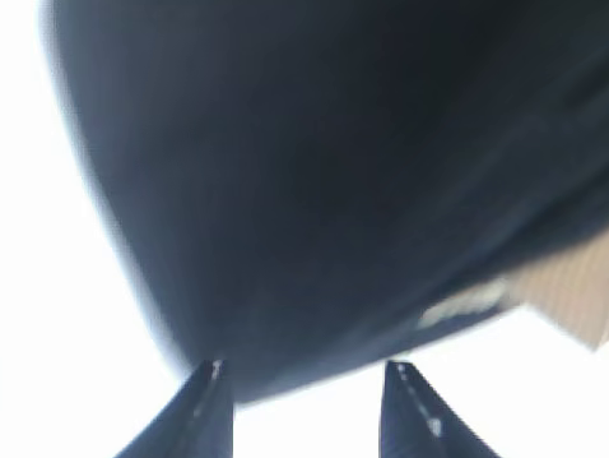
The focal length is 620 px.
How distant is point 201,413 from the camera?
0.093 m

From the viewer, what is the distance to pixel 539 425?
0.707ft

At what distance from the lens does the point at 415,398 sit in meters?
0.099

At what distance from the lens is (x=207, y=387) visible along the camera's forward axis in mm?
102

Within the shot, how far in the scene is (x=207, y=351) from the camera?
0.570 ft

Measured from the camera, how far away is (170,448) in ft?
0.276

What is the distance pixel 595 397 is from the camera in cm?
22.2

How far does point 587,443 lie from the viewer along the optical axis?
0.220 metres
